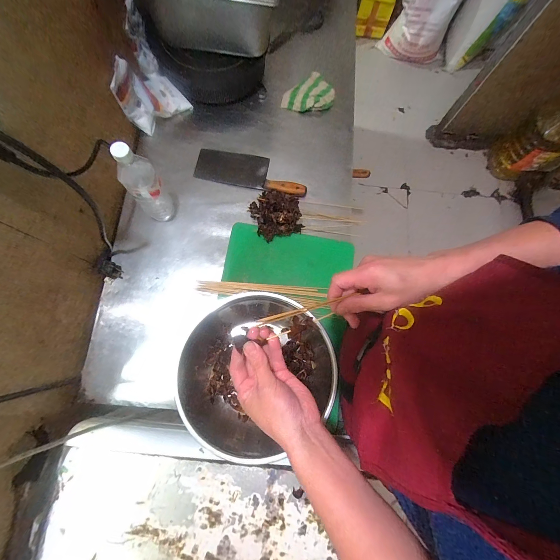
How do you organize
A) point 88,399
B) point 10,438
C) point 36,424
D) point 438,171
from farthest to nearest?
point 438,171
point 88,399
point 36,424
point 10,438

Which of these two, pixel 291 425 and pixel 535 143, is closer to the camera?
pixel 291 425

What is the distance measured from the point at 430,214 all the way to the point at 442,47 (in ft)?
3.453

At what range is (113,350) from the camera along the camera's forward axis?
2.024 feet

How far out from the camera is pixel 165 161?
2.412 feet

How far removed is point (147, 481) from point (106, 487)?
7.3 centimetres

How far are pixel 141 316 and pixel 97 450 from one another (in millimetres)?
272

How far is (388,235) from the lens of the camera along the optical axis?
1.673 m

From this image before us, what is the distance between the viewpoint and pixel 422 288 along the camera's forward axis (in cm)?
32.6

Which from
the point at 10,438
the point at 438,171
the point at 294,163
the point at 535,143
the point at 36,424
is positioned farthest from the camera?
the point at 438,171

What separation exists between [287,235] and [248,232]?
0.100 meters

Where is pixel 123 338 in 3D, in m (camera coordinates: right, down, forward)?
(-0.369, 0.139, 0.626)

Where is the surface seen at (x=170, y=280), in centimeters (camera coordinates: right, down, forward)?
(-27.2, 0.2, 66.0)

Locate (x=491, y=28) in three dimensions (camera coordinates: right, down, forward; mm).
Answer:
(1274, -1515, 1595)

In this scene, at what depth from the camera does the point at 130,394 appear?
604 mm

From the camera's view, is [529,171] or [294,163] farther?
[529,171]

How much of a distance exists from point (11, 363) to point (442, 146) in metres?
2.263

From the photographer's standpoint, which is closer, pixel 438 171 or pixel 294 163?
pixel 294 163

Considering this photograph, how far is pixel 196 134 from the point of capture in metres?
0.759

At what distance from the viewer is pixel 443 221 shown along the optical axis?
1.705 m

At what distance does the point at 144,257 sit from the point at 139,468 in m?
0.456

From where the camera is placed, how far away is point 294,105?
0.783 meters

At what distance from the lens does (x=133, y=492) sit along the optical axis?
0.493 m
